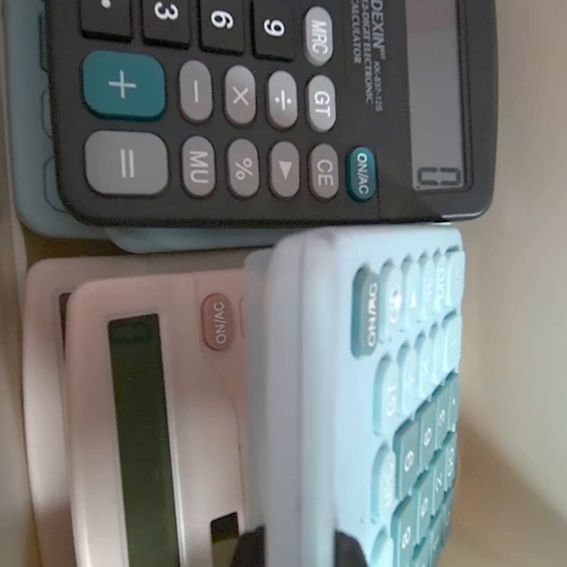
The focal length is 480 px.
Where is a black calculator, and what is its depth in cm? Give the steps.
Location: (269, 59)
Endpoints: (47, 46), (496, 46)
Apparent size = 496 − 47 = 449 px
True size ≈ 15.3 cm
Distance = focal length × true size ÷ apparent size = 480 × 15.3 ÷ 449 = 16.4 cm
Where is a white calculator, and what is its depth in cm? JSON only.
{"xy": [355, 296], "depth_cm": 8.8}
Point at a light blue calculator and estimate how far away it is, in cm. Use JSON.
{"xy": [44, 215], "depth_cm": 15.5}
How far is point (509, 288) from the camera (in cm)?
20.5
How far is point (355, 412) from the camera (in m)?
0.089
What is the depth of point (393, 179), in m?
0.174
